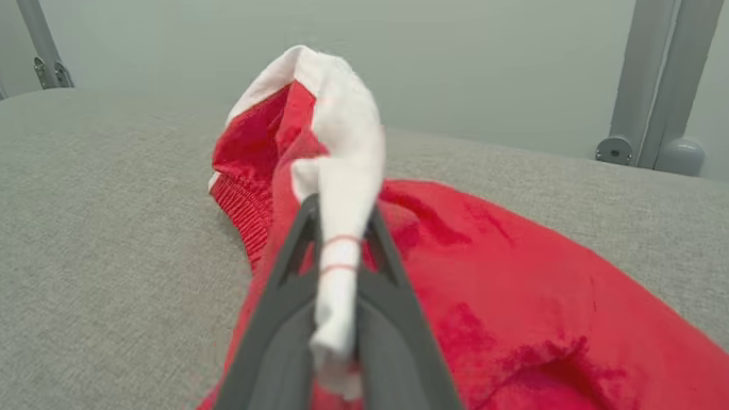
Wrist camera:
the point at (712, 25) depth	0.51 m.
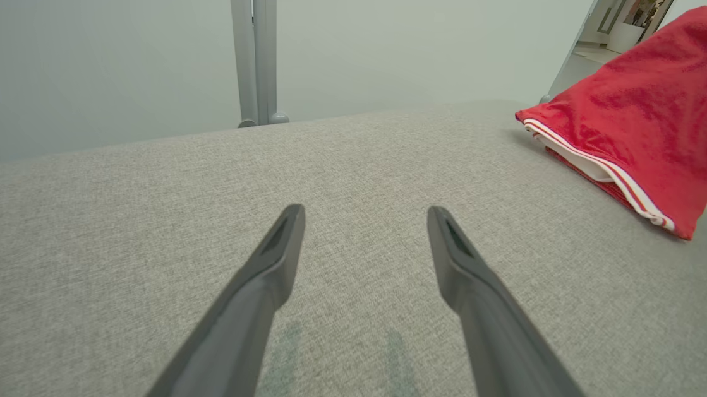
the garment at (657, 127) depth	0.28 m.
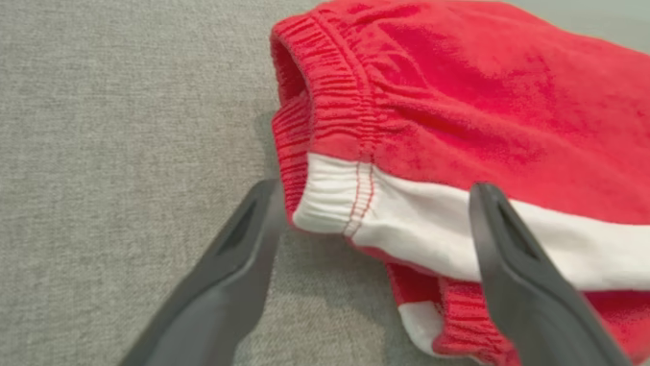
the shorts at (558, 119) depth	0.16 m.
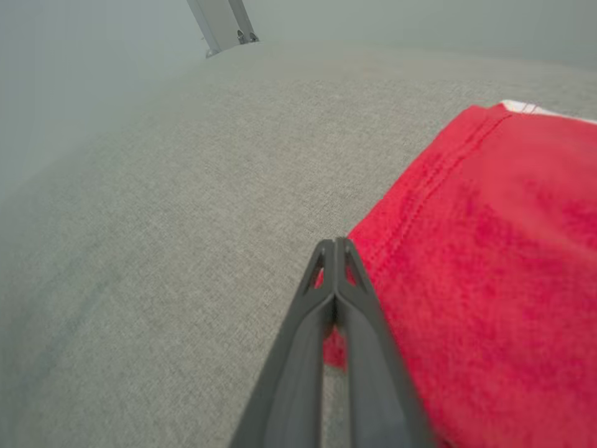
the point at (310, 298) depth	0.08 m.
